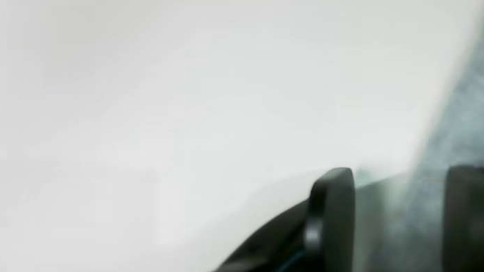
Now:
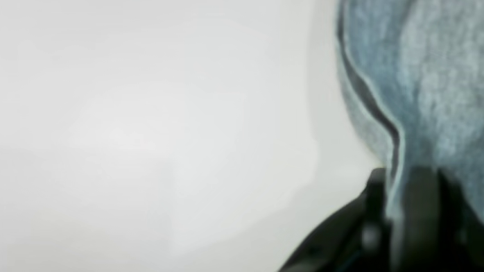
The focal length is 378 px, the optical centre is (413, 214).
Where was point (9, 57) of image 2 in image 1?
out of view
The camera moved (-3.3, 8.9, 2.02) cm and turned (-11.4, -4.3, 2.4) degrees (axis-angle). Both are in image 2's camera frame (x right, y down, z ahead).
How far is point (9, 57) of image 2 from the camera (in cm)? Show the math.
Same point in image 1: out of view, so can't triangulate
Depth by eye: about 10.5 cm
